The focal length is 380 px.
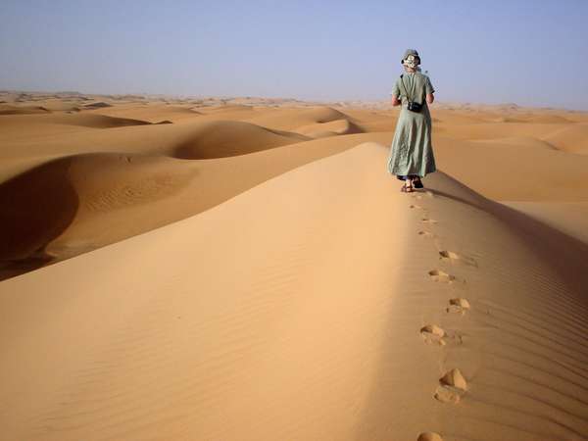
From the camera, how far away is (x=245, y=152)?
25.0 m

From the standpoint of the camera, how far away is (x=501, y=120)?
54.7 meters

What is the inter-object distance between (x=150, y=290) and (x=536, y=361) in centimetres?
423

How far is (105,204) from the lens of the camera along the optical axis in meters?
13.1

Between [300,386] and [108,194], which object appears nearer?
[300,386]

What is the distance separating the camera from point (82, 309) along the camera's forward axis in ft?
16.6

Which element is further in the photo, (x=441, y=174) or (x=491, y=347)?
(x=441, y=174)

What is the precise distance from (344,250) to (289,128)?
42.5 metres

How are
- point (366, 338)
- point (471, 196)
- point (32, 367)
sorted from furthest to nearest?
point (471, 196), point (32, 367), point (366, 338)

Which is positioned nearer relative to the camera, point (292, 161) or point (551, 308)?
point (551, 308)

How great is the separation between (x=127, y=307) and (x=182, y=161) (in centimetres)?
1309

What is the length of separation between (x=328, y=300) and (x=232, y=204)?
16.2 feet

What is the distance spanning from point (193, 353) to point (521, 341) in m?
2.57

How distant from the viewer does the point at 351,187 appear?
6.56 m

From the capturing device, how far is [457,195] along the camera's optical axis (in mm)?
6336

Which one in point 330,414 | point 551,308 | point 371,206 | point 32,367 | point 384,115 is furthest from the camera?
point 384,115

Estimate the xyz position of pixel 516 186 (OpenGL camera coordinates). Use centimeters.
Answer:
(837, 127, -1434)

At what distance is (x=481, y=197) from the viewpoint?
759 centimetres

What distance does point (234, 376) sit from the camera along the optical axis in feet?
9.57

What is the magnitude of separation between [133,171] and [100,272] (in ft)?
31.7

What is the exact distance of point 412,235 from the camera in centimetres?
404

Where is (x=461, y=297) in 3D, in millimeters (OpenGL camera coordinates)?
(1300, -599, -2971)

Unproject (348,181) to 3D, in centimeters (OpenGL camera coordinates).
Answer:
(100, 71, -704)
